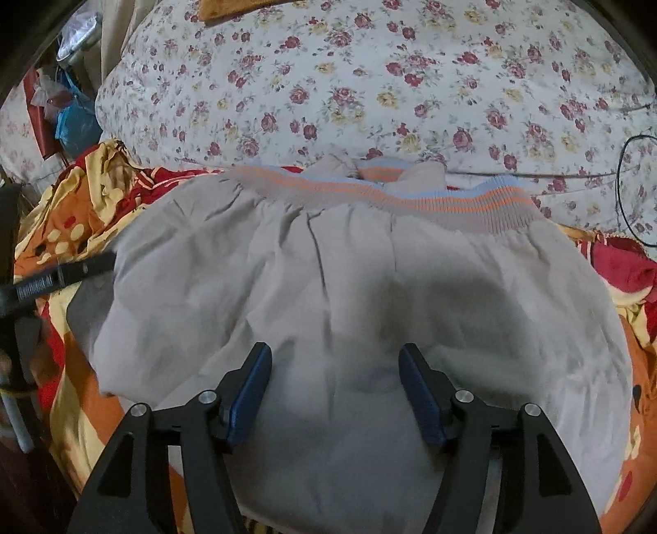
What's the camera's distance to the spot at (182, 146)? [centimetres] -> 35 centimetres
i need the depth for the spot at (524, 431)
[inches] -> 2 inches
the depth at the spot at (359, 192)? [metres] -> 0.20 metres
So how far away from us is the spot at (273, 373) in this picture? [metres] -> 0.10 metres
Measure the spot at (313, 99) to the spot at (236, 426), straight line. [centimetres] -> 34 centimetres
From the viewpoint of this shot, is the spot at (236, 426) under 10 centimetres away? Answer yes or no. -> Yes
